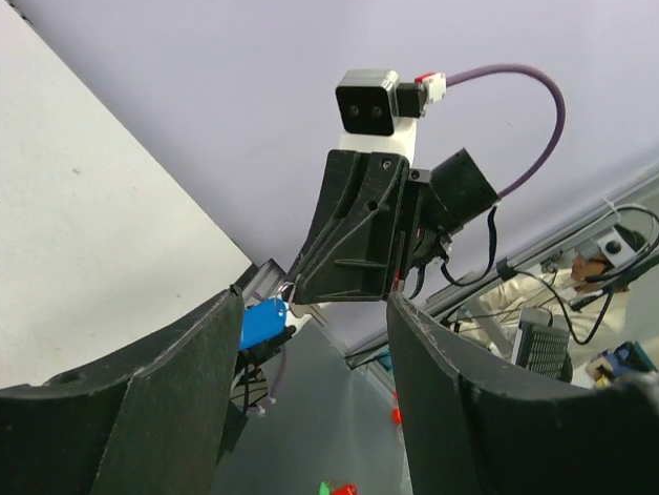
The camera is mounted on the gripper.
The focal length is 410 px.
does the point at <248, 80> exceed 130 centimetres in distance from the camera No.
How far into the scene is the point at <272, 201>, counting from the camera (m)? It's about 0.874 metres away.
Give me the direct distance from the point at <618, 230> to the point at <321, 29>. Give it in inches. 24.2 inches
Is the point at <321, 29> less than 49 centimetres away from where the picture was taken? No.
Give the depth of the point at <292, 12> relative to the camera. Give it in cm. Roughly 71.8 centimetres from the viewpoint.
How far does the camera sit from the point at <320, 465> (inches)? Around 27.8 inches.
